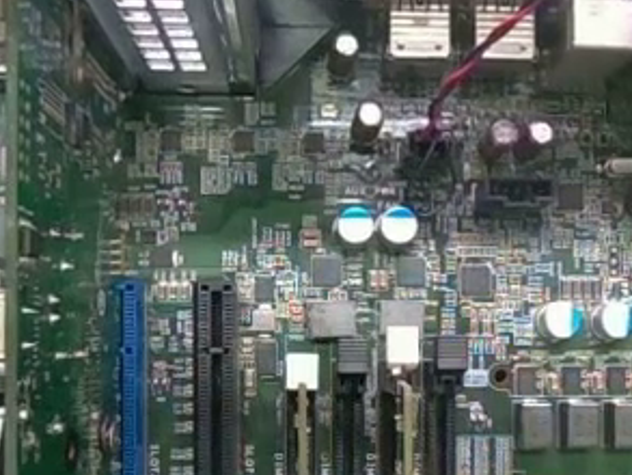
Input: For this image, is the spot at pixel column 102, row 234 less than 100 mm away from the camera?
Output: no
Input: For this image, is the spot at pixel column 372, row 240 less than 400 mm away from the camera?
Output: yes
Input: For this image, is the spot at pixel column 389, row 16 less than 100 mm away from the camera?
Output: no
Input: For this image, is the spot at pixel column 63, row 180 less than 65 mm away from the camera?
Output: no
